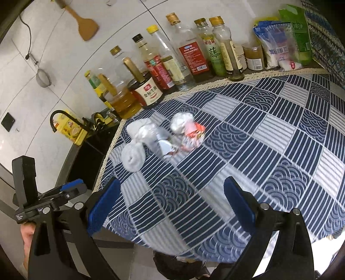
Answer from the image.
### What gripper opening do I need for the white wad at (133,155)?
Roughly 61mm

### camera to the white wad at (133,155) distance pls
Roughly 283mm

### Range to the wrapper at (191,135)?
Roughly 248mm

